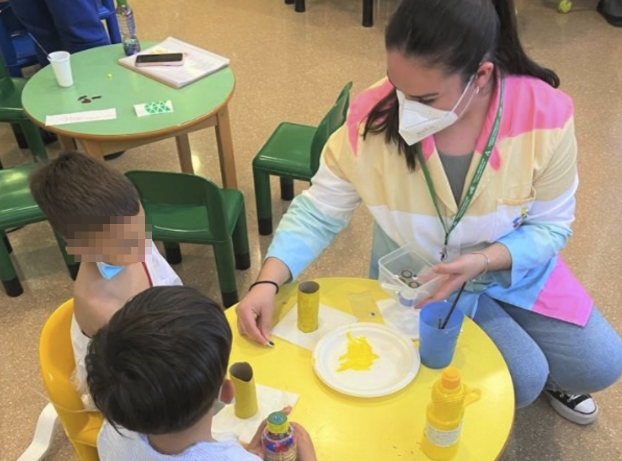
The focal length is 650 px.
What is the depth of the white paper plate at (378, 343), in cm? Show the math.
Edge pixels: (313, 360), (420, 360)
Actual size ~ 21.1 cm
Size in pixels = 420 - 313 = 107 px
Distance = focal length * actual size / size in pixels = 650 * 21.1 / 107 = 128.2 cm
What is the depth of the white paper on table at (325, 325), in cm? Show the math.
Edge pixels: (271, 334), (357, 319)
Actual size ~ 18.4 cm
Size in pixels = sqrt((357 - 271)**2 + (334 - 319)**2) = 87 px
Distance = focal length * actual size / size in pixels = 650 * 18.4 / 87 = 137.5 cm
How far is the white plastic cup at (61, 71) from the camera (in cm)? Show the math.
Edge pixels: (58, 51), (62, 87)
Actual size ~ 13.1 cm
Size in pixels = sqrt((62 - 58)**2 + (87 - 51)**2) = 36 px
Distance = focal length * actual size / size in pixels = 650 * 13.1 / 36 = 236.5 cm
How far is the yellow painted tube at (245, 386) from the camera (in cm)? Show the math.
Edge pixels: (239, 361), (247, 418)
Actual size ~ 10.3 cm
Size in pixels = sqrt((247 - 239)**2 + (418 - 361)**2) = 58 px
Distance = focal length * actual size / size in pixels = 650 * 10.3 / 58 = 115.4 cm
